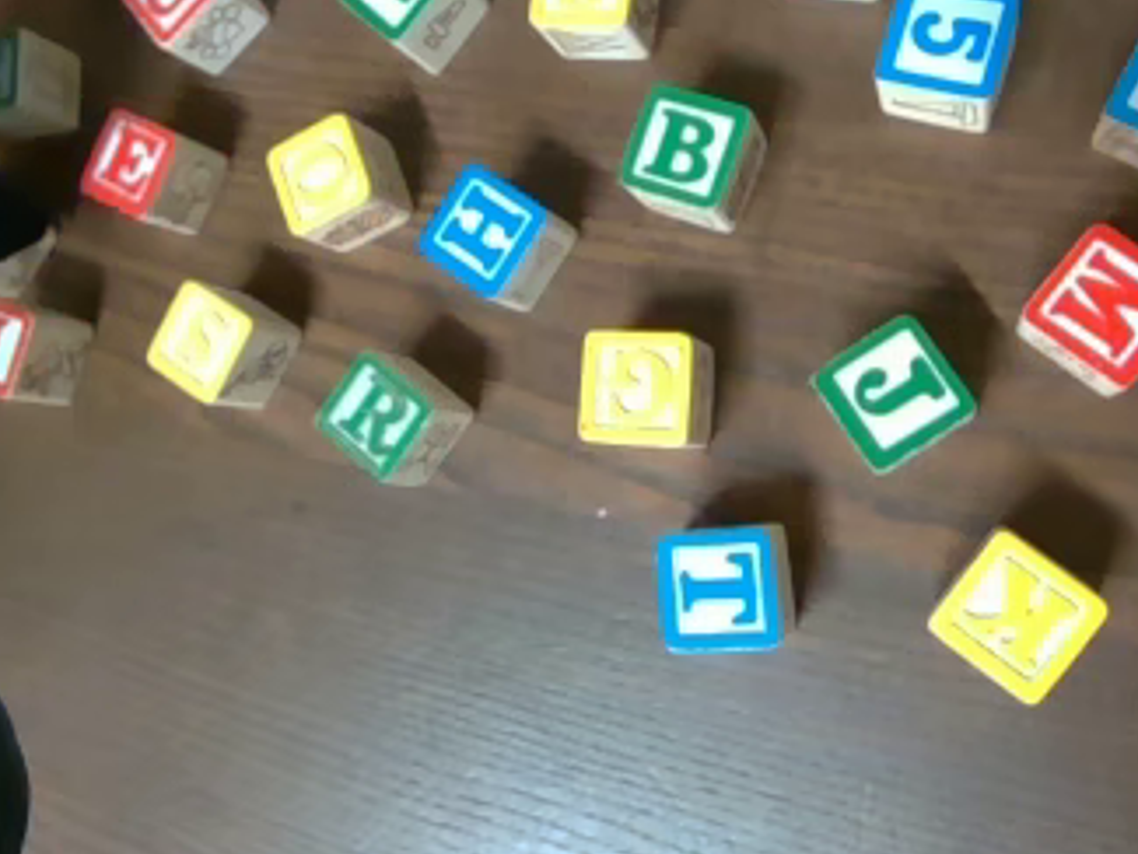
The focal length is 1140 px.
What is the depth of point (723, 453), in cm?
32.5
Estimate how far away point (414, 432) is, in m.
0.325
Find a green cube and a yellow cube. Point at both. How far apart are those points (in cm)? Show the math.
Green cube: pixel (891, 386), depth ≈ 28.3 cm
Yellow cube: pixel (1013, 624), depth ≈ 26.7 cm
Difference in the image plane ≈ 6.0 cm
Depth difference = 28.3 - 26.7 = 1.6 cm
Distance = √(difference in the image plane² + depth difference²) = √(6.0² + 1.6²) = 6.2 cm
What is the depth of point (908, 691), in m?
0.300
